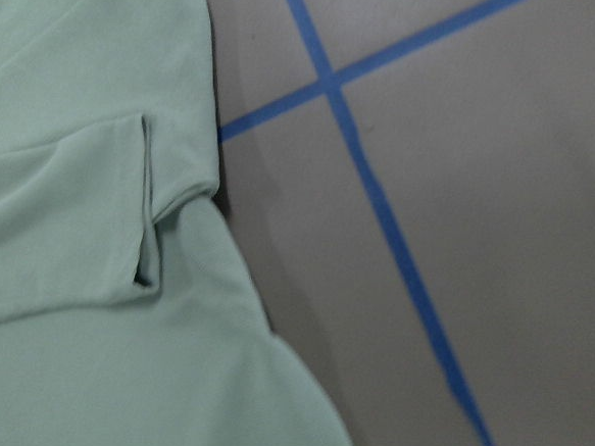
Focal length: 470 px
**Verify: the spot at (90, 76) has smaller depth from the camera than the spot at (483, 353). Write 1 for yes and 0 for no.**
0

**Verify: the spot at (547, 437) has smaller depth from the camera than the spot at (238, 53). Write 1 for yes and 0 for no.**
1

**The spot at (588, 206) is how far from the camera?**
242 millimeters.

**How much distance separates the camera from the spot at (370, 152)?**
275 millimeters.

